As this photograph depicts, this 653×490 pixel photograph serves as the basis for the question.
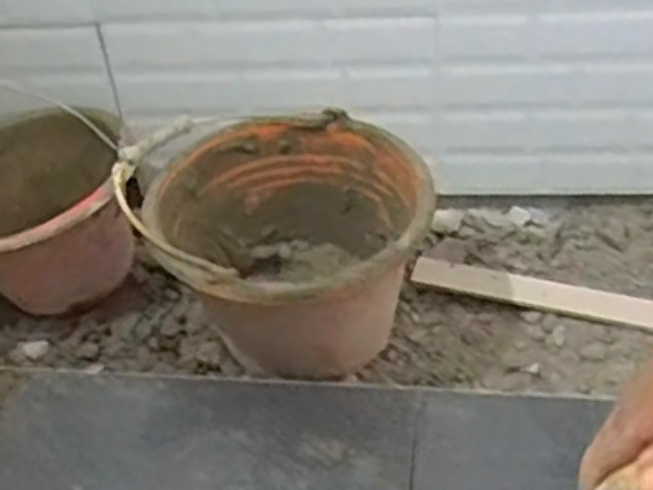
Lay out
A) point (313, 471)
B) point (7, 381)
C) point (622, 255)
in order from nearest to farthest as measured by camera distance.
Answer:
point (313, 471) < point (7, 381) < point (622, 255)

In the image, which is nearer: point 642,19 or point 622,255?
point 642,19

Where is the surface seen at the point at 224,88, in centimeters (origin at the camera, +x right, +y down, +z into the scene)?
(-12.7, -19.6, 111.6)

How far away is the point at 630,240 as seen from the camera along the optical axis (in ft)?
3.726

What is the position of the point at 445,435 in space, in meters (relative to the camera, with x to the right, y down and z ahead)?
(0.108, 0.174, 0.804)

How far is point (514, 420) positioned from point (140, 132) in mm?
625

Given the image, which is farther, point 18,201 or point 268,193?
point 18,201

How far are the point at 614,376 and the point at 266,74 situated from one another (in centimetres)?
54.3

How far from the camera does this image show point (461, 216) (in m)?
1.169

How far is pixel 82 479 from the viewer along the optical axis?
0.800 metres

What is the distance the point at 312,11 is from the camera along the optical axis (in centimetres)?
105.2

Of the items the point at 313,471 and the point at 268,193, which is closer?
the point at 313,471

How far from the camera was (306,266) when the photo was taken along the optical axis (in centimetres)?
106.0

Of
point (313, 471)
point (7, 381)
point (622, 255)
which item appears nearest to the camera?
point (313, 471)

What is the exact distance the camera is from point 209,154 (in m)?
0.994

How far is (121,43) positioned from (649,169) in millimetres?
688

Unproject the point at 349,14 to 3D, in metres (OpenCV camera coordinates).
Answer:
(0.028, -0.271, 1.047)

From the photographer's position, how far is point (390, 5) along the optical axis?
1031 mm

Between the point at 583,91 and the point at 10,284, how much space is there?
2.357ft

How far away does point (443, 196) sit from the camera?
3.894ft

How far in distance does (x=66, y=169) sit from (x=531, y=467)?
0.707m

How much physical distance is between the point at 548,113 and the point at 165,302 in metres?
0.526

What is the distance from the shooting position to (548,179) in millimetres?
1163
